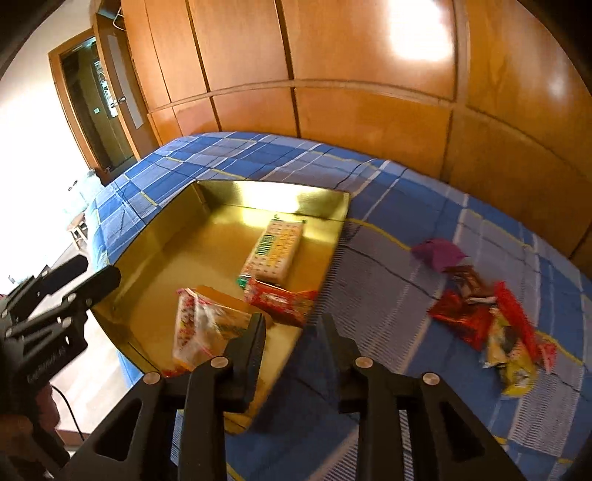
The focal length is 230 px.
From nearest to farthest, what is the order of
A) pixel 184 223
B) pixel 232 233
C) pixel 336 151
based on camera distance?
pixel 232 233 < pixel 184 223 < pixel 336 151

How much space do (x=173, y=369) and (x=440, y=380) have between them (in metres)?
0.24

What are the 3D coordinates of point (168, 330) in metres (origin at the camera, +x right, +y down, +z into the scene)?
(-0.145, 0.085, 0.232)

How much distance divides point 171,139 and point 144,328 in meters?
1.22

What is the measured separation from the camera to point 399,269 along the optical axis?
244 mm

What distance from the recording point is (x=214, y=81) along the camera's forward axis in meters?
0.56

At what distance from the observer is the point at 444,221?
0.28 meters

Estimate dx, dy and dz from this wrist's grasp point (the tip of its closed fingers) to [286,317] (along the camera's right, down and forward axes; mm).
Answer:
(-6, 20, 85)

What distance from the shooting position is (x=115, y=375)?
0.700 feet

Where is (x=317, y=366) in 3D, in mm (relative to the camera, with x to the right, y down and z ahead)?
(24, 97, 188)

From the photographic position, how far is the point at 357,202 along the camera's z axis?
0.32m

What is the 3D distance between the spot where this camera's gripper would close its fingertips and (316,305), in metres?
0.10

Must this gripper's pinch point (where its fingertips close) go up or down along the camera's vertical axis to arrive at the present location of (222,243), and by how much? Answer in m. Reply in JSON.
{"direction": "up", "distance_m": 0.058}

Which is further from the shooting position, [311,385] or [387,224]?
[387,224]

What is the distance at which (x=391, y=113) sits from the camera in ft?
1.16

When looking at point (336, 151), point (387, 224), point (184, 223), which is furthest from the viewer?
point (336, 151)

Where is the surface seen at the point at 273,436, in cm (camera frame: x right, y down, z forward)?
(-1.5, 15.0, 14.9)

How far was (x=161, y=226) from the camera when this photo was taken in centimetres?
31.7

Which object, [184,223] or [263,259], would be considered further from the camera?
[184,223]

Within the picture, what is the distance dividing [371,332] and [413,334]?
4.5 centimetres

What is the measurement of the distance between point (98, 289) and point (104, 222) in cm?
50.9

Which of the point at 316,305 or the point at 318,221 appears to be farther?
the point at 318,221

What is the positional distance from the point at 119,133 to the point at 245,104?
12.600 ft

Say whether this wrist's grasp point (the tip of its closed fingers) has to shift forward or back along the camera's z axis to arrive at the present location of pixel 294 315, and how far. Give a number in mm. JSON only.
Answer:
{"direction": "forward", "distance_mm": 79}

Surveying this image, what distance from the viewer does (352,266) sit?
25.4cm

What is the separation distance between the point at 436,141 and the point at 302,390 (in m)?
0.46

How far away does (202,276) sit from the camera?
0.28 meters
